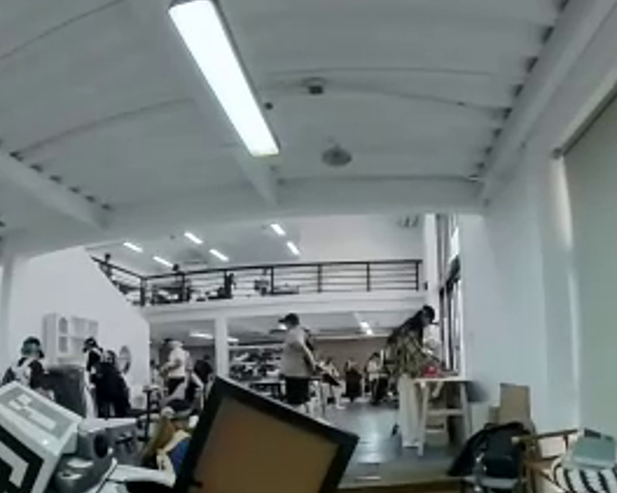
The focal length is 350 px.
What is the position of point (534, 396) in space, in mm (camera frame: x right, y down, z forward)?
(1453, 923, 1840)

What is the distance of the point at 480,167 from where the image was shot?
3.043 m

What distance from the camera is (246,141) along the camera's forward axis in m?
2.427

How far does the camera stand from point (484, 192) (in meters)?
3.068

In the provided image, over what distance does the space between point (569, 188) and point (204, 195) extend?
3.268 metres

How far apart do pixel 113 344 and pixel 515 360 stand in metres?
5.764

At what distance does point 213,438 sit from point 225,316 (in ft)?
16.994

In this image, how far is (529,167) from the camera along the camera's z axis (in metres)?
2.189

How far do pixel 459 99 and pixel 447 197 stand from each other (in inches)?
45.49

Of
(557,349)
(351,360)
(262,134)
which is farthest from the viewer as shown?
(351,360)

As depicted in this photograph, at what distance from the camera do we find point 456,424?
301.7cm

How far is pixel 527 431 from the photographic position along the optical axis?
1.756 m

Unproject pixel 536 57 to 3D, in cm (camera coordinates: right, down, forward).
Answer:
(119.3, -122.3, 183.3)

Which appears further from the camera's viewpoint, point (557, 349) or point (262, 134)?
point (262, 134)

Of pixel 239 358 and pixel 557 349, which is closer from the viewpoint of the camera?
pixel 557 349

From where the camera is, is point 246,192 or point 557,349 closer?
point 557,349

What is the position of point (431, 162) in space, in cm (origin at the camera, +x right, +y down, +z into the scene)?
(101.9, -77.9, 310.6)

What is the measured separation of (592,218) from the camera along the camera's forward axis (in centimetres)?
163.4

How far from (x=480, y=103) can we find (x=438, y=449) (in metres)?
3.129

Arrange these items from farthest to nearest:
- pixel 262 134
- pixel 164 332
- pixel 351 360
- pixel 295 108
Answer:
pixel 164 332 > pixel 351 360 > pixel 295 108 > pixel 262 134

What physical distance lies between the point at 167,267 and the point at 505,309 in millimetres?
4809

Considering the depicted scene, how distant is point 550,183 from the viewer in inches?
80.95

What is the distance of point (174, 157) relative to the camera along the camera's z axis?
10.688 feet
